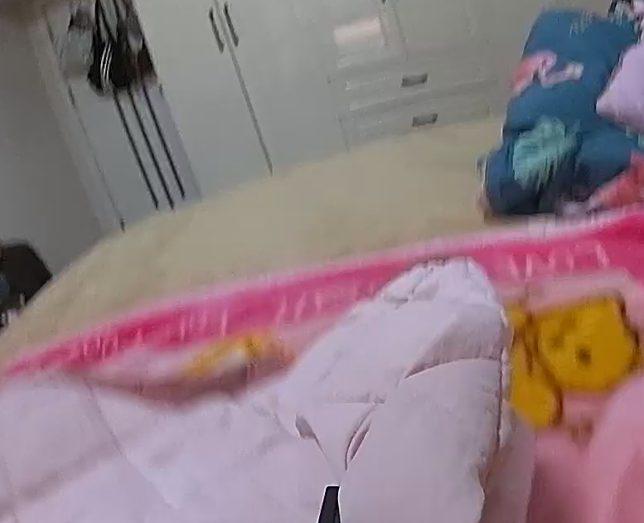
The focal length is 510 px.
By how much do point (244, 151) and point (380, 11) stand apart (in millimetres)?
969

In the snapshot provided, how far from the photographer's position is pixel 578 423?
292 mm

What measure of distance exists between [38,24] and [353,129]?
2.383 m

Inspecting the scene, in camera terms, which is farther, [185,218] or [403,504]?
[185,218]

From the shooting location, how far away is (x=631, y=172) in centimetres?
57.0

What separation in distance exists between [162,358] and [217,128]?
2.132m

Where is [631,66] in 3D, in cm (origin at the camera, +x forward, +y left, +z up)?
(64.6, -45.4, 33.2)

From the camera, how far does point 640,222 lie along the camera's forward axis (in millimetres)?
514

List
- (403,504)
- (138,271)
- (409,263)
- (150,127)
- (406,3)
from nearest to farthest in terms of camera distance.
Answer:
(403,504), (409,263), (138,271), (406,3), (150,127)

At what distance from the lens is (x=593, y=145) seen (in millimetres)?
615

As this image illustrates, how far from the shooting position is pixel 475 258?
576 mm

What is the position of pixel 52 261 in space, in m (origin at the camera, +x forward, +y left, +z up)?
(2.793, 1.632, 0.081)

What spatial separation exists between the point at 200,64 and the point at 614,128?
2205mm

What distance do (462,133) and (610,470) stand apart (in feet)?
4.162

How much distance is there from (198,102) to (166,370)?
2190 mm

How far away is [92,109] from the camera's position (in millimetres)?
3102

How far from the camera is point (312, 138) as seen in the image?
253.0 centimetres

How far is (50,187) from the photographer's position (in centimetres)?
291.8

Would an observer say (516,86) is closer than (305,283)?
No

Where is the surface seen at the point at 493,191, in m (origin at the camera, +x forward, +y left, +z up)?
(0.681, -0.234, 0.104)

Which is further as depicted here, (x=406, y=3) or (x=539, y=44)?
(x=406, y=3)

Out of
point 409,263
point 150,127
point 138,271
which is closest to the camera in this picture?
point 409,263

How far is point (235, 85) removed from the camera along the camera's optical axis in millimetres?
2442
